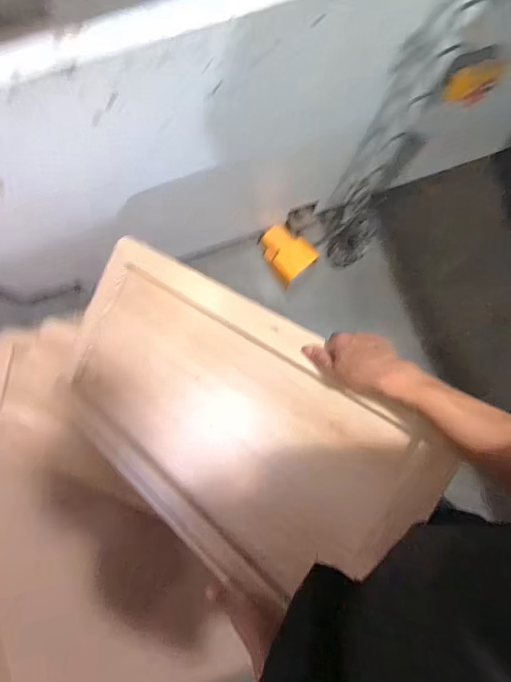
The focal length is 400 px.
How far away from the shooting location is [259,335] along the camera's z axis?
2.101ft

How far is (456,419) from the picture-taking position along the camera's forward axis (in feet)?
1.403

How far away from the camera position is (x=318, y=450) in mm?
580

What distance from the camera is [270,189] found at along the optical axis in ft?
4.278

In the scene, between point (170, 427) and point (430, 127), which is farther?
point (430, 127)

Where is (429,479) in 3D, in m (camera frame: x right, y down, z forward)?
(0.213, 0.169, 0.483)

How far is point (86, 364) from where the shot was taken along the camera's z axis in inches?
33.72

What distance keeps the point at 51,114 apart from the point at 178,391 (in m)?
0.510

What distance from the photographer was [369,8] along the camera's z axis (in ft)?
2.231

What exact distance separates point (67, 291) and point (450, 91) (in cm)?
118.8

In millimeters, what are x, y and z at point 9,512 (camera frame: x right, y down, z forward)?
(-705, 490, 1134)

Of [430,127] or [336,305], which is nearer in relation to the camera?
[430,127]

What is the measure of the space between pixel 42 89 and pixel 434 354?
1270 mm

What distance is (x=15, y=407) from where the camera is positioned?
46.57 inches

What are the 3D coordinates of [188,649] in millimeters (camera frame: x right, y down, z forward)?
(-194, 894, 1147)

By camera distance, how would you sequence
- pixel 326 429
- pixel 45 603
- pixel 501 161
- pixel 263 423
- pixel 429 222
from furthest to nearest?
1. pixel 429 222
2. pixel 501 161
3. pixel 45 603
4. pixel 263 423
5. pixel 326 429

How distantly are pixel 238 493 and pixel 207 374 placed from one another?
20.4cm

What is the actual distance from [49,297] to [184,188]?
0.557 metres

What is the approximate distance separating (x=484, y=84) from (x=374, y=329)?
2.460ft

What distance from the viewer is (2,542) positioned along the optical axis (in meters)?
1.114

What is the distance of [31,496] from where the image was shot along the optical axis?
1.160m

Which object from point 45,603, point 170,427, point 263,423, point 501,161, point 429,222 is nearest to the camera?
point 263,423

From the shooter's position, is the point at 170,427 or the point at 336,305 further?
the point at 336,305
